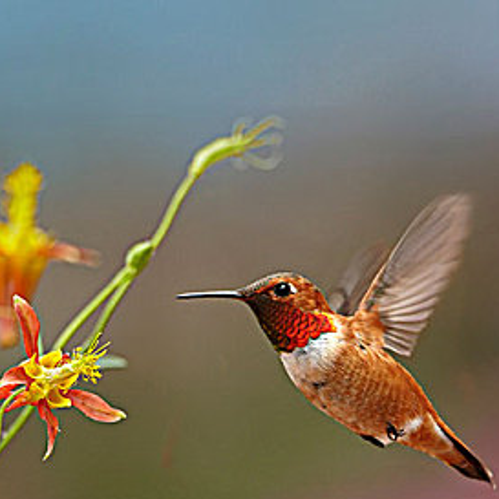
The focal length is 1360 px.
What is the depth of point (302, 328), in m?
0.25
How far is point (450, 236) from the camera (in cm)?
26.0
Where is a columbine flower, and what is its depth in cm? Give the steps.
Pixel: (17, 249)
Endpoints: (2, 346), (28, 165)
Size in the image = sqrt((28 - 2)**2 + (346 - 165)**2) = 183 px
Actual size ~ 4.6 cm
Distance from the camera = focal length * actual size / size in the image = 1360 * 4.6 / 183 = 34.2 cm
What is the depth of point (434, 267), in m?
0.26
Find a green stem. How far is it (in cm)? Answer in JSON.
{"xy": [64, 337], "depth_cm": 29.3}
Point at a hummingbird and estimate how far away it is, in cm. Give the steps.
Pixel: (368, 333)
Endpoints: (360, 253), (382, 446)
Size in the image = sqrt((382 - 360)**2 + (446 - 253)**2) = 194 px
Actual size ~ 3.7 cm
Distance from the camera = focal length * actual size / size in the image = 1360 * 3.7 / 194 = 25.9 cm
